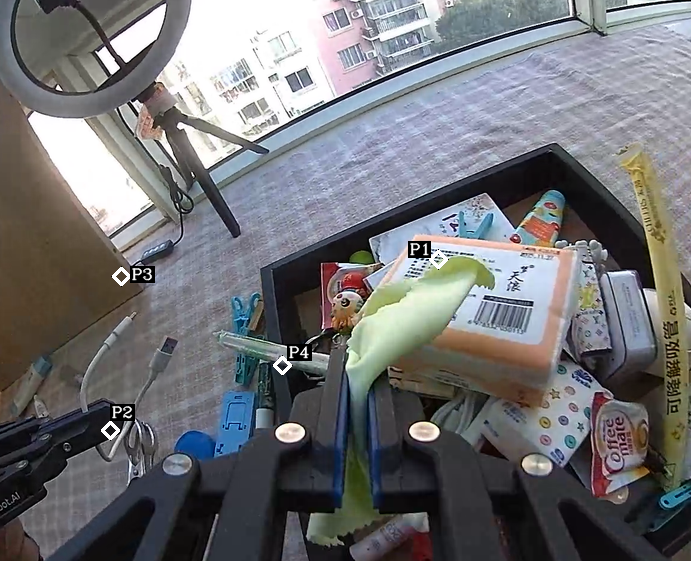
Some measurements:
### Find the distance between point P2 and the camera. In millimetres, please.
Roughly 141 mm.

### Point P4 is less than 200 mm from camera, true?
Nope

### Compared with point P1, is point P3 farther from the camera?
Yep

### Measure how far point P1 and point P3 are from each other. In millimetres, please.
That's roughly 452 mm.

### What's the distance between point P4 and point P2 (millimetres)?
That's roughly 147 mm.

